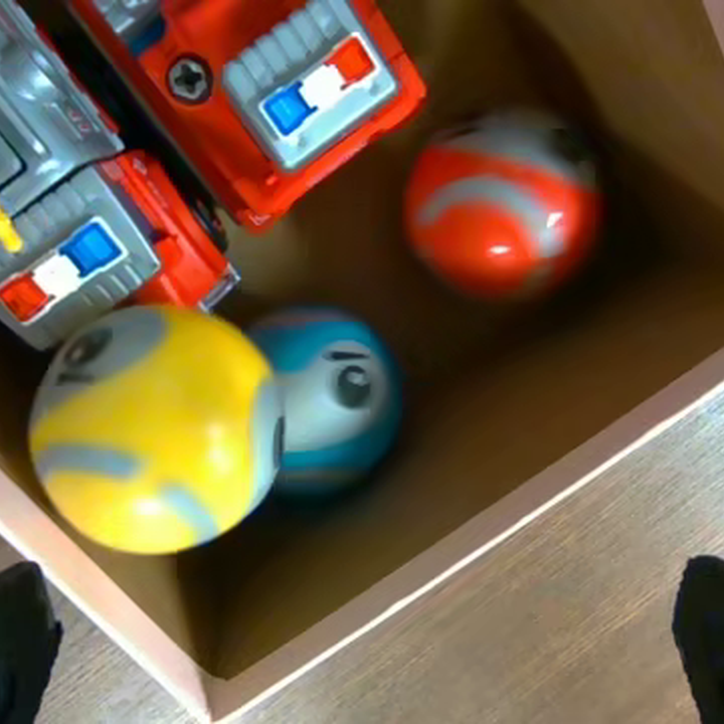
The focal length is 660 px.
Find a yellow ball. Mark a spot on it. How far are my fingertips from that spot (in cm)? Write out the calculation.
Where the fingertips would meet: pixel (364, 595), depth ≈ 9.5 cm
Yellow ball: pixel (157, 401), depth ≈ 14.0 cm
Ahead = object depth - fingertip depth = 14.0 - 9.5 = 4.5 cm
Right of the fingertips ≈ -4.5 cm
Down from the fingertips ≈ -2.6 cm
Total distance = sqrt(ahead^2 + right^2 + down^2) = sqrt(4.5^2 + (-4.5)^2 + (-2.6)^2) = 6.9 cm
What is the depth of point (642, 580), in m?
0.30
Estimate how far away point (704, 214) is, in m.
0.18
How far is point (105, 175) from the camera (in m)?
0.15
